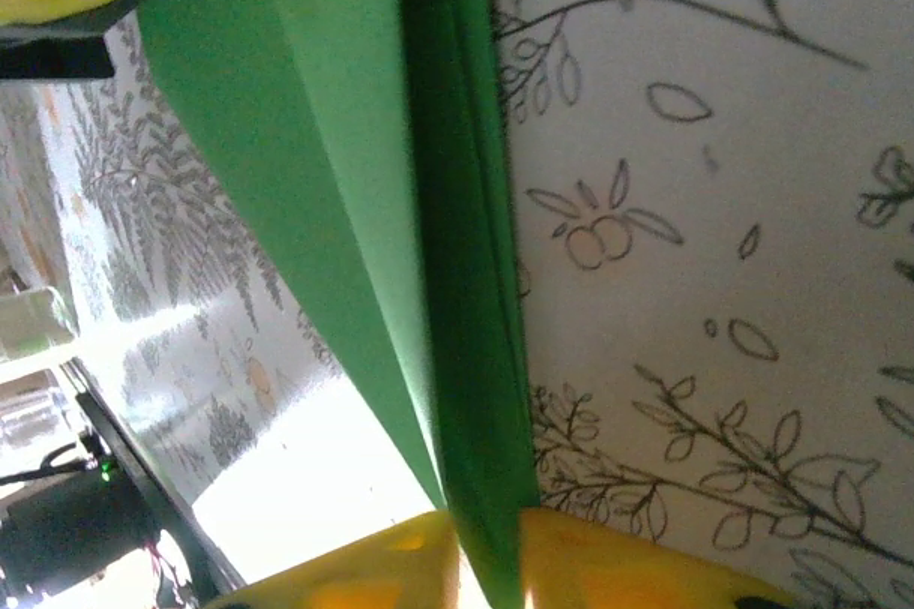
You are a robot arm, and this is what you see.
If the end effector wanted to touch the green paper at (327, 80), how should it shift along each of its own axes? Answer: 2.4 centimeters left; 6.6 centimeters up; 2.2 centimeters forward.
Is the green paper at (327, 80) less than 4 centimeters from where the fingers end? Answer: No.
